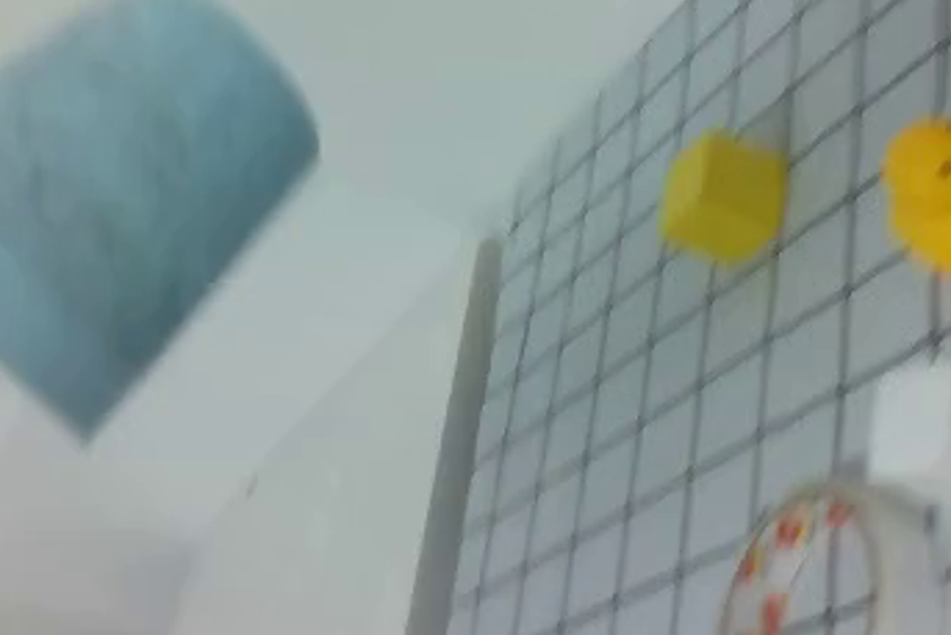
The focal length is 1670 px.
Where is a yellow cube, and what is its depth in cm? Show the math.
Position in the image: (727, 187)
Edge pixels: (703, 254), (745, 145)
Span in pixels = √((745 − 703)² + (254 − 145)²) = 117 px
Real span ≈ 4.1 cm
Distance from the camera = focal length × real span / span in pixels = 1670 × 4.1 / 117 = 58.5 cm
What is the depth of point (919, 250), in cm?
46.4
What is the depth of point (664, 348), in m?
0.629
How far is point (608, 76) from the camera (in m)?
0.787
